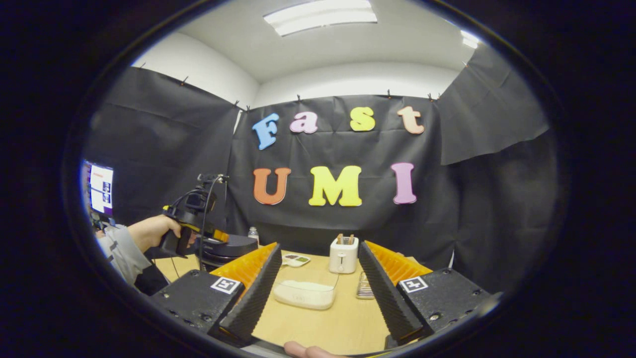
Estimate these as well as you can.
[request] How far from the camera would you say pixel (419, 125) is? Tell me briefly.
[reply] The range from the camera to pixel (419, 125) is 103.6 centimeters.
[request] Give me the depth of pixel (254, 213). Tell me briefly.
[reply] The distance between the lens and pixel (254, 213) is 112.0 centimeters.
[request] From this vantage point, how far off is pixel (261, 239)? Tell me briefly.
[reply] The z-distance from the camera to pixel (261, 239) is 107.0 centimeters.
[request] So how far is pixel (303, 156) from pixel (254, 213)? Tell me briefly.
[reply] The distance separating pixel (303, 156) and pixel (254, 213) is roughly 61.2 centimeters.
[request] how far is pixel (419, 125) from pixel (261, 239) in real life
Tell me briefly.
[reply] The distance from pixel (261, 239) to pixel (419, 125) is 161.4 centimeters.
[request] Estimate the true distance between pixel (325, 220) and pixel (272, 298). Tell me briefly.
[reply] Measured point to point, pixel (325, 220) and pixel (272, 298) are 72.1 centimeters apart.
